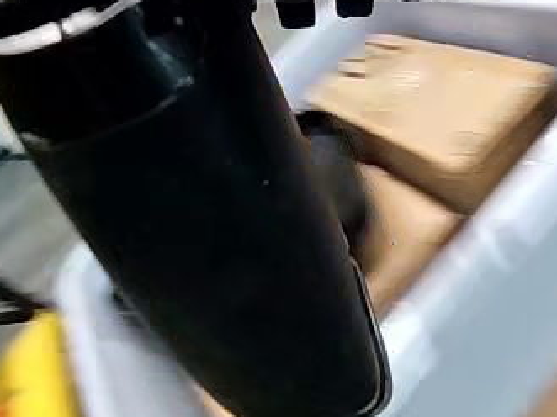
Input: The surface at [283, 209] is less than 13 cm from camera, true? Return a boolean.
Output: true
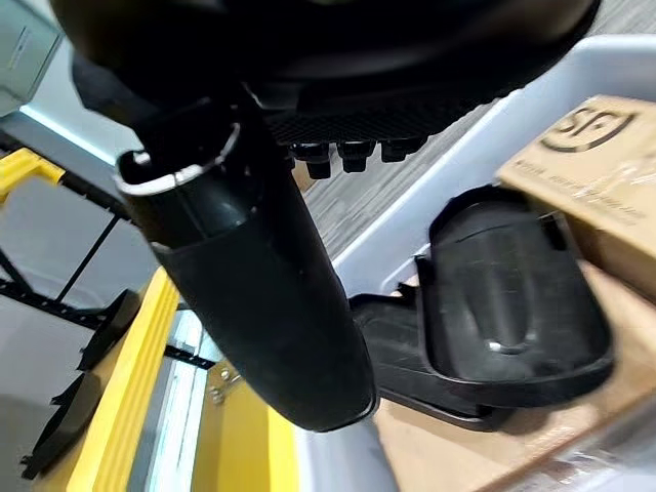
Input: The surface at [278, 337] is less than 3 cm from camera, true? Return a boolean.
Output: false
